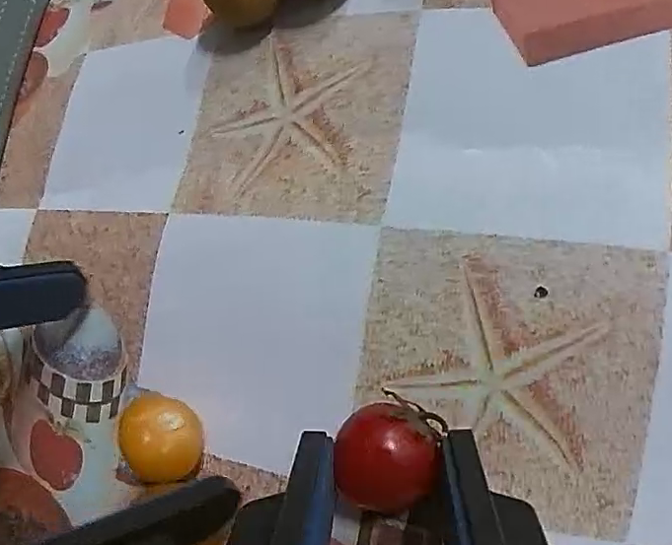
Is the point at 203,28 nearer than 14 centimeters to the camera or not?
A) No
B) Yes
A) No

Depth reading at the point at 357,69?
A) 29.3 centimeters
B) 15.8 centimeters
B) 15.8 centimeters

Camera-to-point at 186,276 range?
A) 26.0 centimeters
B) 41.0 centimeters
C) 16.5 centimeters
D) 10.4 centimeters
C) 16.5 centimeters

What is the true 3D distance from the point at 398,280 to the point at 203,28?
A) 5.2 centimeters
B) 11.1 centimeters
B) 11.1 centimeters

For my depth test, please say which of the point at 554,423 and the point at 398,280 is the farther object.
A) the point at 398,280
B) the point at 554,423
A) the point at 398,280

